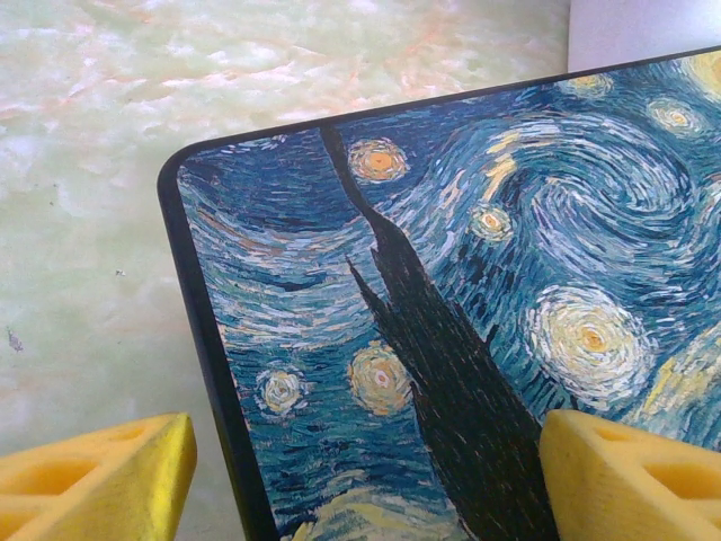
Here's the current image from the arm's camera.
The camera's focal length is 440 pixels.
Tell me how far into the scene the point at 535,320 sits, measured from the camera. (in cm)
10.8 cm
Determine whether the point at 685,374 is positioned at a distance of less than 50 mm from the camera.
No
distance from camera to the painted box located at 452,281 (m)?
0.110 m
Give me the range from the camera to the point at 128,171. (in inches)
8.6 in
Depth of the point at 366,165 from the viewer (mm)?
122 mm
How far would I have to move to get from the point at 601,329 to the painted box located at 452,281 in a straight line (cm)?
3.8 cm
